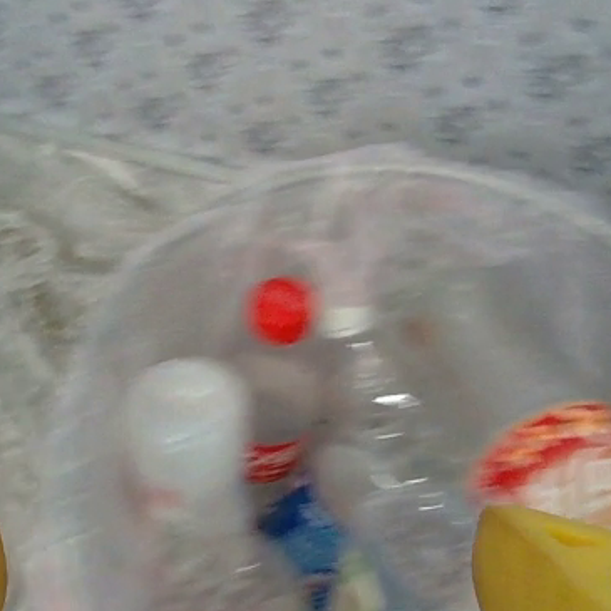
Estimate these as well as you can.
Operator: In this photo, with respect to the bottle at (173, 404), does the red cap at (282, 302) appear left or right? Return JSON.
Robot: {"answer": "right"}
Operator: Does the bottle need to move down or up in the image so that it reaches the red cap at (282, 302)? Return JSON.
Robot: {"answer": "up"}
